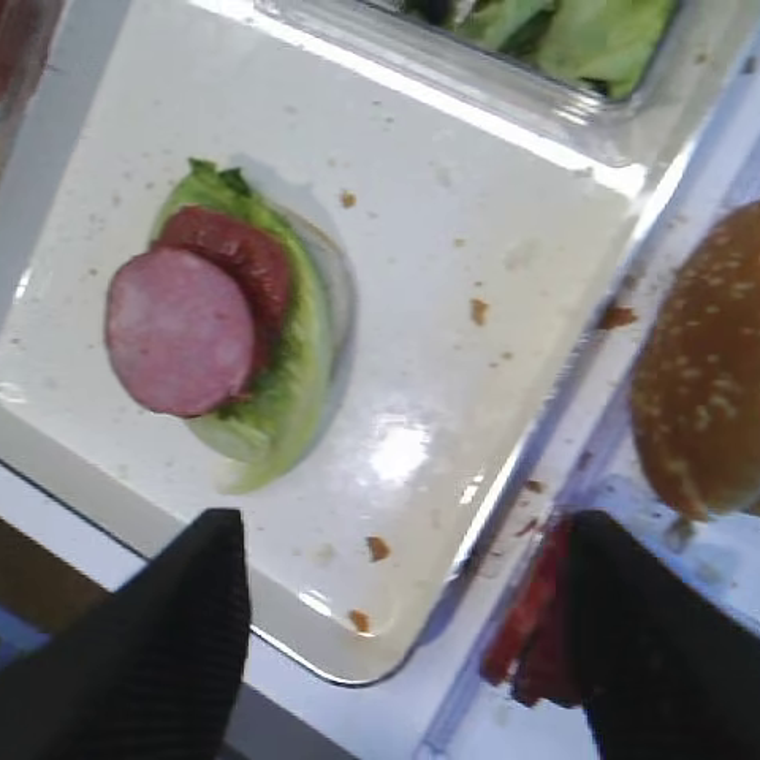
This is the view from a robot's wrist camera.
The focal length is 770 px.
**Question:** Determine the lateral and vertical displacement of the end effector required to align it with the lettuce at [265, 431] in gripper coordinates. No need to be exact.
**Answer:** The gripper should go 2 inches left and 3 inches down.

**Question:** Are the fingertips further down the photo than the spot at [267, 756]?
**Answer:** No.

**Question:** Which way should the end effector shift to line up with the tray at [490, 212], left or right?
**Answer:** Going by the photo, right.

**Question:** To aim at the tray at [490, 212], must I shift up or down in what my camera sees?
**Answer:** Needs to go up.

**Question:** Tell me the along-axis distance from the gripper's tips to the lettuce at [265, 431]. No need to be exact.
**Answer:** 7 inches from the fingertips.

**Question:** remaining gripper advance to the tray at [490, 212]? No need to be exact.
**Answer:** Approx. 8 inches.

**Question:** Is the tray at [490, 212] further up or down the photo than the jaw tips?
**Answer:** In the photo, the tray at [490, 212] appears further up.

